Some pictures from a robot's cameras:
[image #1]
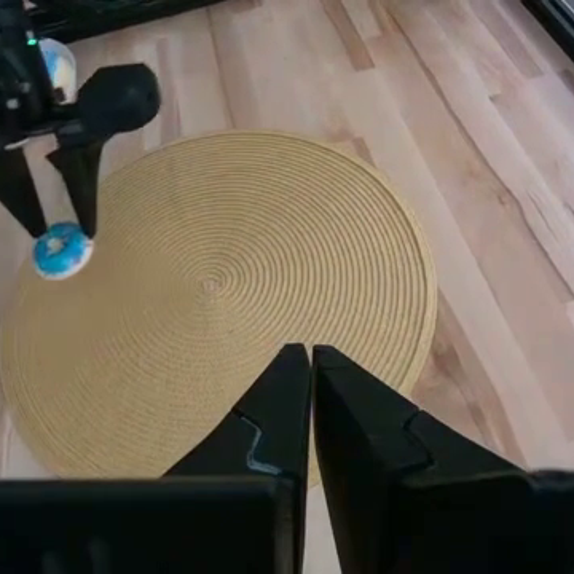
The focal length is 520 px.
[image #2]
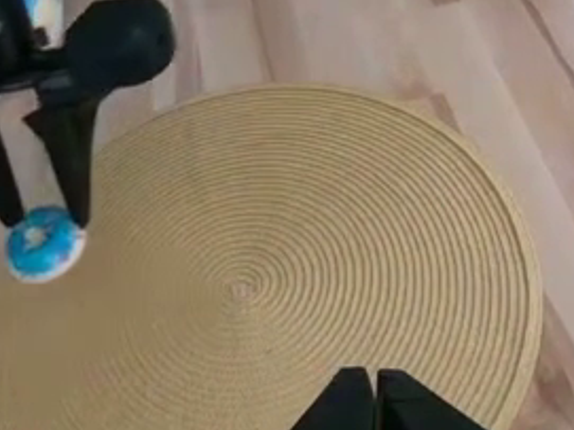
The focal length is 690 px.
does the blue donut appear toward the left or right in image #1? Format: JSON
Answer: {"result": "left"}
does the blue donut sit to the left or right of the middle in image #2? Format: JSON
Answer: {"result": "left"}
